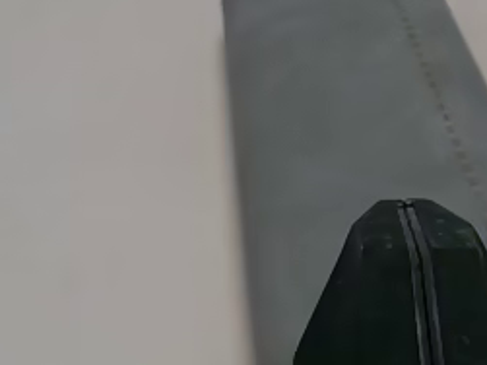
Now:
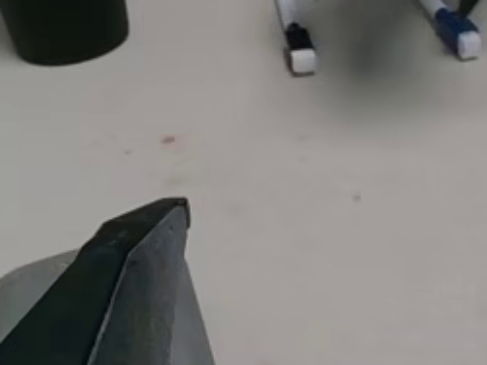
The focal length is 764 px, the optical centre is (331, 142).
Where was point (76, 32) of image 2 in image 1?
out of view
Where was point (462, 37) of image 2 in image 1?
out of view
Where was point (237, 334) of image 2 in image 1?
[473, 36]
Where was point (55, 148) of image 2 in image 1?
out of view
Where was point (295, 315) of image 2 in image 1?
out of view
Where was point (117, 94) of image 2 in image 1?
out of view
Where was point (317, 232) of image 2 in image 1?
out of view
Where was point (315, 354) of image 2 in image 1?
out of view
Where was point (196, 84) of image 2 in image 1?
out of view
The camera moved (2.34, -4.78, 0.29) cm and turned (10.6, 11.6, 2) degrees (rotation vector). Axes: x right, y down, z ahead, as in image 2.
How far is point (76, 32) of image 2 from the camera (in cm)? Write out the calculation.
In image 1: out of view, so can't triangulate
Estimated depth ≈ 37.5 cm
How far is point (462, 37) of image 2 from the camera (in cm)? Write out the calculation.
In image 1: out of view, so can't triangulate
Estimated depth ≈ 35.8 cm
